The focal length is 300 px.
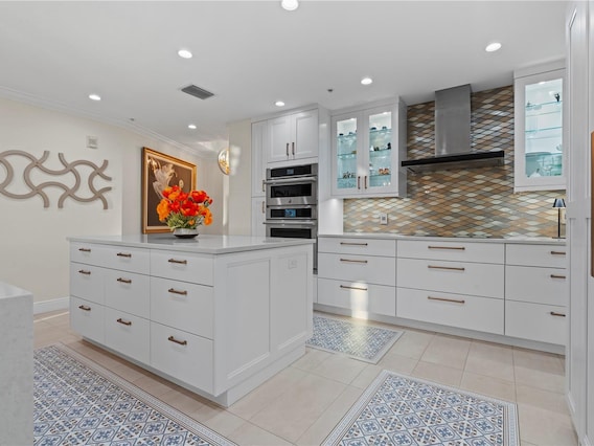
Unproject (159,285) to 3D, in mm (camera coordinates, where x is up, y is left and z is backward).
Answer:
(-384, 843, -1906)

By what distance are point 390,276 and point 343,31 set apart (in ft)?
7.16

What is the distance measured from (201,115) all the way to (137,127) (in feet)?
3.91

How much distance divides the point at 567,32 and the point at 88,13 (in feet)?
9.35

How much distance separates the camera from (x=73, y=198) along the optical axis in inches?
153

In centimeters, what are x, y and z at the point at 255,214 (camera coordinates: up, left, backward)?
(12, 55, -414)

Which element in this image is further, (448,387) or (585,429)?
(448,387)

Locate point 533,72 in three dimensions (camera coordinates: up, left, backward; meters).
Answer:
(1.32, -2.09, -2.59)

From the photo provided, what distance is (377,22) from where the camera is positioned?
2.10 m

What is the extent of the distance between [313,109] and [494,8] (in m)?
2.02

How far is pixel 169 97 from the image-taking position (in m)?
3.53

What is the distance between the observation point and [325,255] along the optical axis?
136 inches

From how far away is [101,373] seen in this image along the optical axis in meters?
2.15

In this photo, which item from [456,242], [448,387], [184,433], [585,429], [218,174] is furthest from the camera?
[218,174]

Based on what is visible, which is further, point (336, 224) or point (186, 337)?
point (336, 224)

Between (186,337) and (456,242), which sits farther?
(456,242)

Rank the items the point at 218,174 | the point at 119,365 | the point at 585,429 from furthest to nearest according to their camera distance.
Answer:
1. the point at 218,174
2. the point at 119,365
3. the point at 585,429

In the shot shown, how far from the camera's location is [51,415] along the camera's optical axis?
1717 millimetres

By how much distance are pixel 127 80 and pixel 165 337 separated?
2.59 meters

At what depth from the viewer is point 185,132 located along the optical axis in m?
4.93

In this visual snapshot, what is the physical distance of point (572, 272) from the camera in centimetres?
137

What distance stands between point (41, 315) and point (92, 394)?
2.30 m

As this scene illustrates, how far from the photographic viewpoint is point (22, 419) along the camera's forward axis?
59 centimetres
